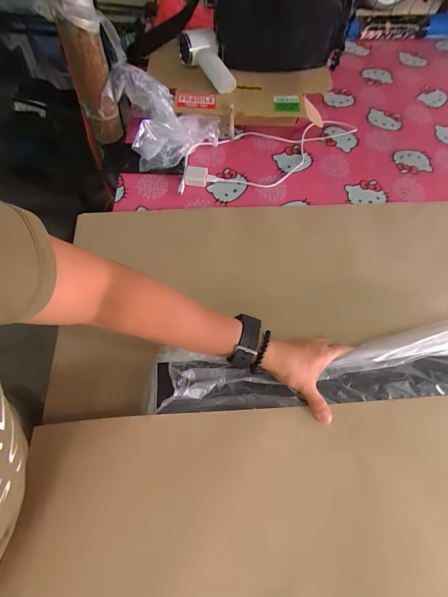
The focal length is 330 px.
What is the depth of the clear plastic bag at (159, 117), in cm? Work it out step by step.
Edges: (124, 62), (160, 171)
Actual span ≈ 22.1 cm
Span in pixels = √((160 − 124)² + (171 − 62)²) = 115 px
Depth = focal length × actual span / span in pixels = 330 × 22.1 / 115 = 63.4 cm
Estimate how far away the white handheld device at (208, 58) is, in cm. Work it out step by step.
Edges: (192, 29), (221, 94)
Actual span ≈ 15.1 cm
Span in pixels = √((221 − 192)² + (94 − 29)²) = 71 px
Depth = focal length × actual span / span in pixels = 330 × 15.1 / 71 = 70.2 cm
